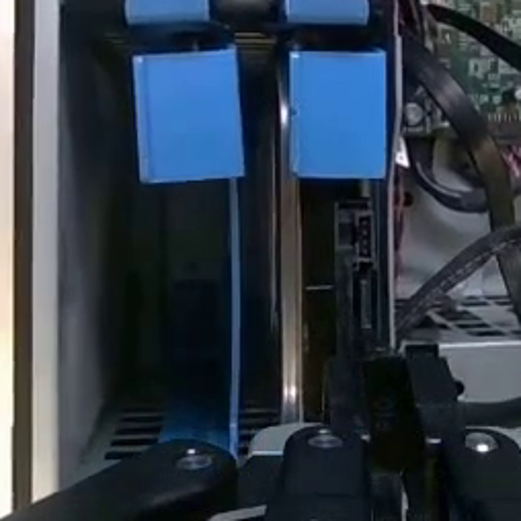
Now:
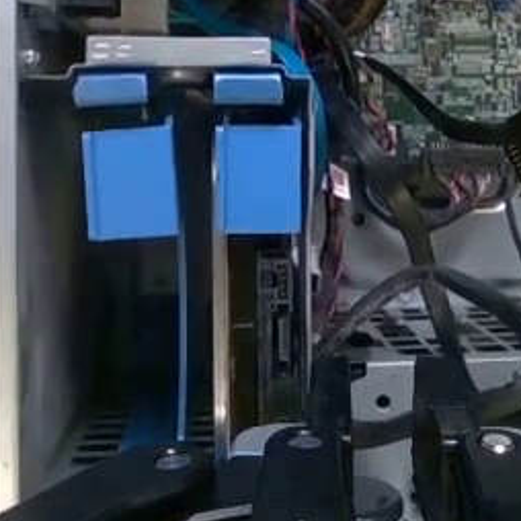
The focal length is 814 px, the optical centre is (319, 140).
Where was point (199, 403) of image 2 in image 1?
[256, 386]
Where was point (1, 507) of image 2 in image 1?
[36, 495]
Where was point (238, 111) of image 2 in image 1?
[312, 37]
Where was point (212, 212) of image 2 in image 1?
[281, 154]
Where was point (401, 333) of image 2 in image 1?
[463, 317]
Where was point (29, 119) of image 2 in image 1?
[71, 40]
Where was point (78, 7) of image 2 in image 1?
out of view
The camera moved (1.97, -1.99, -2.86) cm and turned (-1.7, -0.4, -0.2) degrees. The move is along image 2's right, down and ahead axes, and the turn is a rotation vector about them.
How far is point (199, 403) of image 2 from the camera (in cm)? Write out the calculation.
Match in image 1: (256, 386)
Lens distortion: small
Corrected for the turn = (256, 386) rotated by (1.7, 0.4, 0.2) degrees = (261, 360)
Disparity in x = 261 - 199 = 62 px
Pixels from centre = 261 - 319 = -58 px
Depth = (focal length * move right - pixels from centre * move ahead) / disparity = (814 * 1.97 - (-58) * (-2.86)) / 62 = (1603.58 - 165.88) / 62 = 1437.7 / 62 = 23.2 cm
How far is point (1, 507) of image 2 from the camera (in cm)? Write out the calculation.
Match in image 1: (36, 495)
Lens distortion: small
Corrected for the turn = (36, 495) rotated by (1.7, 0.4, 0.2) degrees = (45, 465)
Disparity in x = 45 - 1 = 44 px
Pixels from centre = 45 - 319 = -274 px
Depth = (focal length * move right - pixels from centre * move ahead) / disparity = (814 * 1.97 - (-274) * (-2.86)) / 44 = (1603.58 - 783.64) / 44 = 819.94 / 44 = 18.6 cm
